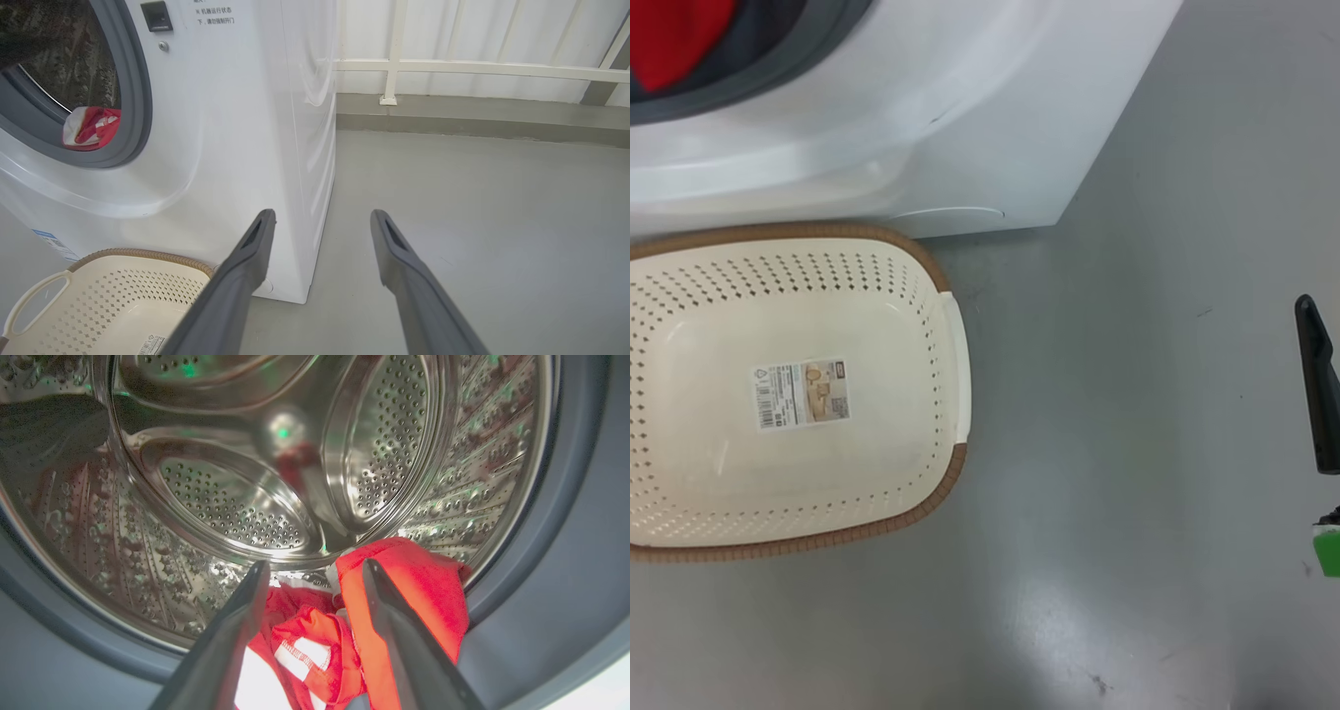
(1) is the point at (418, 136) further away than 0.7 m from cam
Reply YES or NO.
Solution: YES.
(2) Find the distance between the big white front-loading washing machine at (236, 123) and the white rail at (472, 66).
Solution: 1.094 m.
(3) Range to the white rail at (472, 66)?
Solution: 0.935 m.
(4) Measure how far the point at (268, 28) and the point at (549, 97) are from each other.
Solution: 1.423 m.
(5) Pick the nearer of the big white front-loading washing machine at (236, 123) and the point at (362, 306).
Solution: The big white front-loading washing machine at (236, 123).
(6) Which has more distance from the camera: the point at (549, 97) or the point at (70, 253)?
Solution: The point at (549, 97).
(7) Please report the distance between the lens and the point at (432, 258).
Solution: 0.545 m.
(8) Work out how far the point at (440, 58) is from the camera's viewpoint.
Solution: 0.997 m.
